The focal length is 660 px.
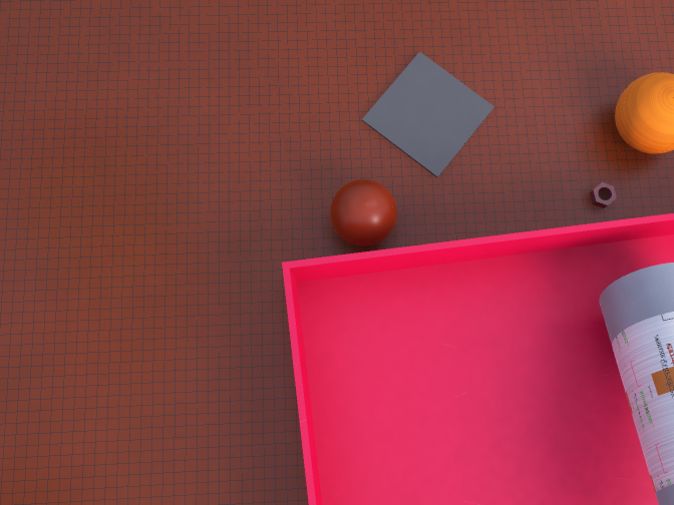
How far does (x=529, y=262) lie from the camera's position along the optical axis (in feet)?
1.888

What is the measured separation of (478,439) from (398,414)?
70mm

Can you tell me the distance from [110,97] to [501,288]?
392 mm

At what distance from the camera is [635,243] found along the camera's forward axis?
57.7 centimetres

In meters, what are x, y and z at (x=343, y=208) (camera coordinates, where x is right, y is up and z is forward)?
(0.006, 0.036, 0.538)

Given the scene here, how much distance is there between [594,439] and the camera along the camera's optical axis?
54.4 centimetres

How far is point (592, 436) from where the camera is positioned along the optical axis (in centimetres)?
54.5

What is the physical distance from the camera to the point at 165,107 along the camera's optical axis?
24.11 inches

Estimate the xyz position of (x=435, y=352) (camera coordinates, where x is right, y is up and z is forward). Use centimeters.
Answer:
(8.5, -8.5, 56.1)

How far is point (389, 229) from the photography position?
549mm

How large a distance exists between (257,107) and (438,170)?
0.176 metres

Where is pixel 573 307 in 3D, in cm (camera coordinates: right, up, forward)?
(20.7, -4.8, 56.7)

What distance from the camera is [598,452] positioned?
0.542m

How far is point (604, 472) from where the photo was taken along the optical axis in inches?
21.22

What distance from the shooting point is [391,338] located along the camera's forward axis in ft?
1.852
